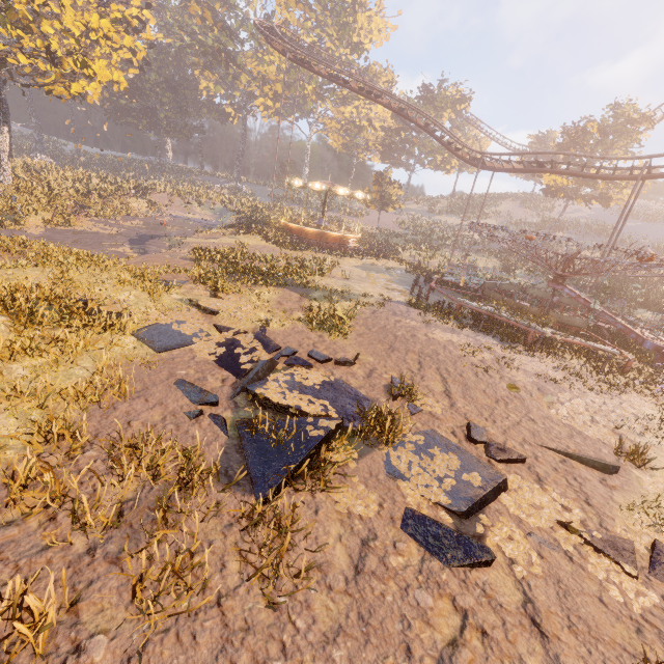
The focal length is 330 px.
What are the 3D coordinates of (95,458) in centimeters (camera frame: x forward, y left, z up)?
(474, 337, -180)

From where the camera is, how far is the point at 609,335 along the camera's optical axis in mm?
15258

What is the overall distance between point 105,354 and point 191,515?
456cm

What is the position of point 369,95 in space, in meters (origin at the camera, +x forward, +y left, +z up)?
(30.92, -3.53, 21.98)

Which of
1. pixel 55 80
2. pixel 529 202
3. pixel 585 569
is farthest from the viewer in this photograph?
pixel 529 202

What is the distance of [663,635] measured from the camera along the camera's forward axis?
153 inches

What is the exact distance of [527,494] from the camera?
221 inches

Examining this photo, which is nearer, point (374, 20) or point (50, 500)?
point (50, 500)

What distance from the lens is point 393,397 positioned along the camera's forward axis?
7.59 m

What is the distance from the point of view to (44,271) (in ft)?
31.3

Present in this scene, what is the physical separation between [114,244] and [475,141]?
232 feet

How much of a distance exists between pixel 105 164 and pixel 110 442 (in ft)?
244

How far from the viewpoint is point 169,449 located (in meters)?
4.94

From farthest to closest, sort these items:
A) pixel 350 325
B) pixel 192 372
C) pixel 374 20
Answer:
pixel 374 20 → pixel 350 325 → pixel 192 372

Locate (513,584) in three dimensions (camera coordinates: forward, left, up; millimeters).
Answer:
(4129, -2252, -3142)

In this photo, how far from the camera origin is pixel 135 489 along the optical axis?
4.39 m

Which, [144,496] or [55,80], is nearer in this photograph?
[144,496]

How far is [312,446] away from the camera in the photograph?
520 cm

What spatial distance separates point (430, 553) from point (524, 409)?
5587mm

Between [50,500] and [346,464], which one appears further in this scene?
[346,464]

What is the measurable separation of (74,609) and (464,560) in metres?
4.25

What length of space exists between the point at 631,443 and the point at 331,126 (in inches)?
2605

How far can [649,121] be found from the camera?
108 ft
